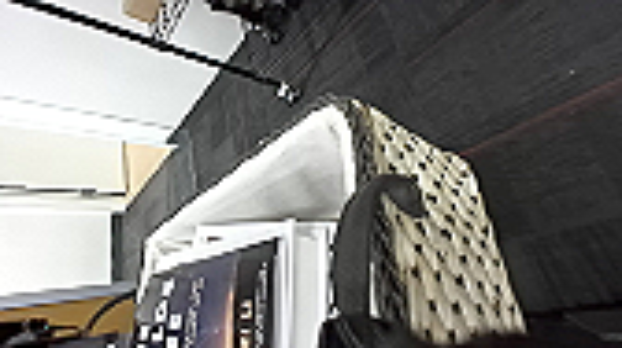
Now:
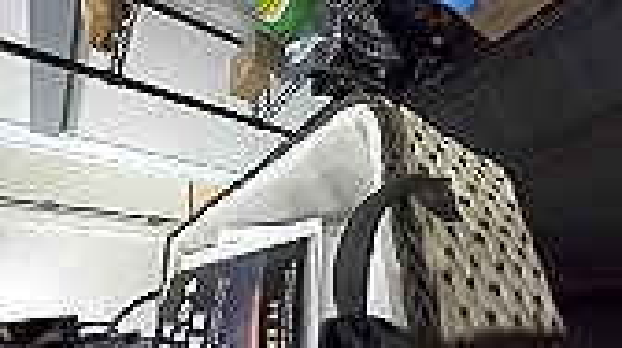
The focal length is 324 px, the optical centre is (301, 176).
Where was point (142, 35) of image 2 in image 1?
out of view
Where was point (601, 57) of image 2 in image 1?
out of view
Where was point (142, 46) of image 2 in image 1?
out of view
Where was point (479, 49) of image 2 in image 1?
out of view
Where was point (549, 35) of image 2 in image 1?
out of view
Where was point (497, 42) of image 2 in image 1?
out of view
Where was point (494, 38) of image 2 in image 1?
out of view
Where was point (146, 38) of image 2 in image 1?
out of view
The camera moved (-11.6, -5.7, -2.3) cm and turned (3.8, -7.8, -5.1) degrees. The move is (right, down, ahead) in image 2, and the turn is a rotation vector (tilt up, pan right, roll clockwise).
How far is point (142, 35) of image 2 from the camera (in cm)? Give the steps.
Match in image 1: out of view, so can't triangulate
Estimated depth ~ 82.6 cm
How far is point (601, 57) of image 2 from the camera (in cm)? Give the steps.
Match in image 1: out of view, so can't triangulate
Estimated depth ~ 36.5 cm
